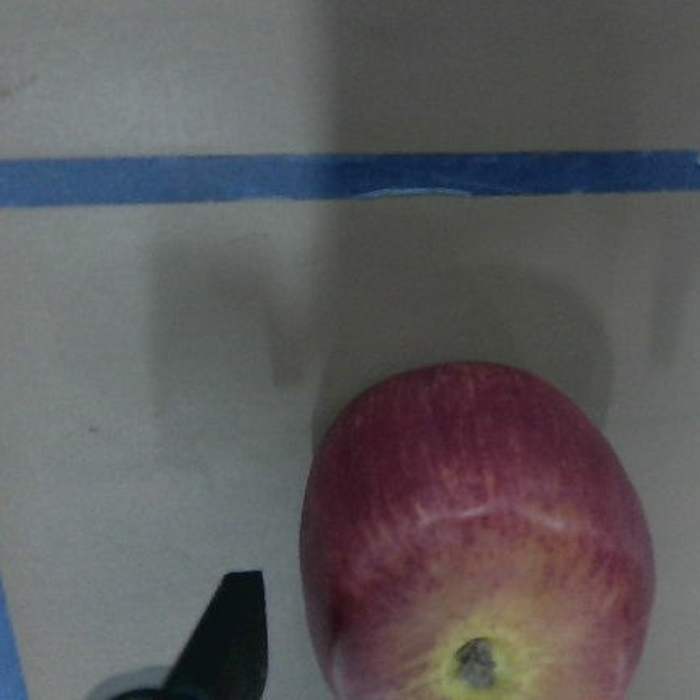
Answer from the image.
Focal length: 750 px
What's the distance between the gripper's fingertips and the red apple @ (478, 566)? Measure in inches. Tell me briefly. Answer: 1.2 inches away.
